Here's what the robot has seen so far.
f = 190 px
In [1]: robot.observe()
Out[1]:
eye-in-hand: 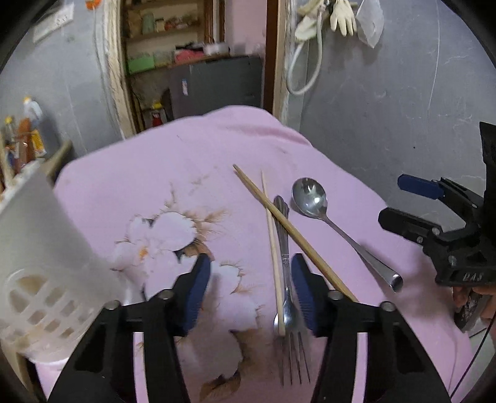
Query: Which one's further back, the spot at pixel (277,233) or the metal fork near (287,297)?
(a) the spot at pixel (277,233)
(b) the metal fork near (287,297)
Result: (a)
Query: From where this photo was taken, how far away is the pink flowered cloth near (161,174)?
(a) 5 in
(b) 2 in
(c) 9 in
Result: (c)
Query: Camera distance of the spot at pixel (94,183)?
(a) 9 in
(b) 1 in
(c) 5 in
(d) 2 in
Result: (a)
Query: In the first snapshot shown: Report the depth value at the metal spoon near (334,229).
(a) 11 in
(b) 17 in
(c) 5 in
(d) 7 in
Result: (d)
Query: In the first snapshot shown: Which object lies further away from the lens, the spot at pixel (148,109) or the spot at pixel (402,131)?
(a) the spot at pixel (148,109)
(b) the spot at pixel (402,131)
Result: (a)
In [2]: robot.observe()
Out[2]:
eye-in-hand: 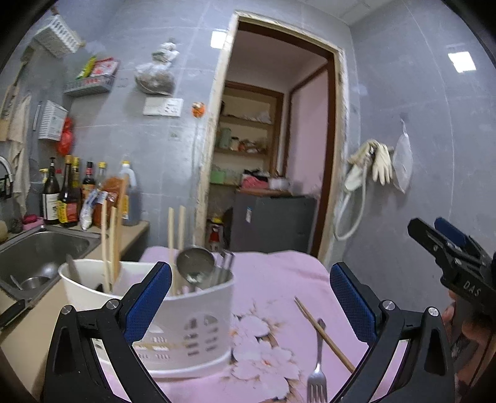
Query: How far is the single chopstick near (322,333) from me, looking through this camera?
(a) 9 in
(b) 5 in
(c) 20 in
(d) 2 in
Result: (a)
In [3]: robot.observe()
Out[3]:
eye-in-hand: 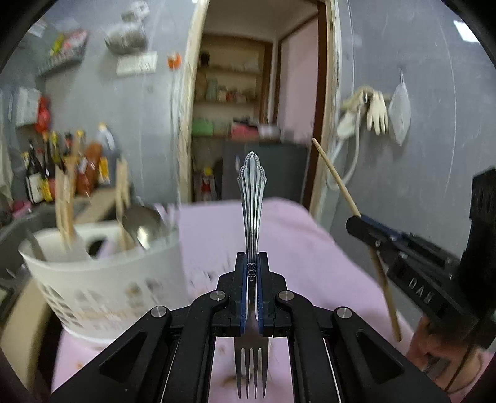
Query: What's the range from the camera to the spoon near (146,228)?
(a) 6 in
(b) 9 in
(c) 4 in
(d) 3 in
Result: (a)
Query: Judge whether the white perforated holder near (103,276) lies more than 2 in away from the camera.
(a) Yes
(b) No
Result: (a)
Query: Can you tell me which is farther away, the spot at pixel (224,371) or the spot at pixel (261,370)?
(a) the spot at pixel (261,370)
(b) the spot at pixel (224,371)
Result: (b)
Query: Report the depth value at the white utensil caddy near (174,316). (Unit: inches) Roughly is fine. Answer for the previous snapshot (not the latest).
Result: 5 in
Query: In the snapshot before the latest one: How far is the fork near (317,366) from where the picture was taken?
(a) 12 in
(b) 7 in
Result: (b)
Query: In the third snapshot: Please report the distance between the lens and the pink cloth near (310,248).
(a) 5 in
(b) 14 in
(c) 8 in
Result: (b)
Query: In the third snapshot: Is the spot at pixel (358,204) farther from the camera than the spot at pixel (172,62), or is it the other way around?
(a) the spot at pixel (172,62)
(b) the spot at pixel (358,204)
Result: (b)
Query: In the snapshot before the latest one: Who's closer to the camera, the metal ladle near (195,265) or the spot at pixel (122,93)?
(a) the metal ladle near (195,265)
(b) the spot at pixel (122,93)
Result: (a)
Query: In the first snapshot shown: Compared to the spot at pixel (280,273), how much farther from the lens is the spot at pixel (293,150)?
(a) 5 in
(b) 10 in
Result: (a)
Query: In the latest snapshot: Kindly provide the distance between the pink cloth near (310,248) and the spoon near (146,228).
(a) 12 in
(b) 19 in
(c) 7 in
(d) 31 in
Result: (a)
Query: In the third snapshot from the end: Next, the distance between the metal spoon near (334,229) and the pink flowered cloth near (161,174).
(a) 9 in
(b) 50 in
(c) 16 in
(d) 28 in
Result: (a)
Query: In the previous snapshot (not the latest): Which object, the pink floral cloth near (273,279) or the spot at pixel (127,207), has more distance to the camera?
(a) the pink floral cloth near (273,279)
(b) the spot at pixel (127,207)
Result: (b)
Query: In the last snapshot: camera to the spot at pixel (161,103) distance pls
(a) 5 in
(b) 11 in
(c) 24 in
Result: (c)
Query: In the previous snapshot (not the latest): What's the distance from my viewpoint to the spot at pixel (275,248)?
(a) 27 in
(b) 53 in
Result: (b)
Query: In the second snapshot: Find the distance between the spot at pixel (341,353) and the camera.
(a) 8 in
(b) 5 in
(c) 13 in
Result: (a)
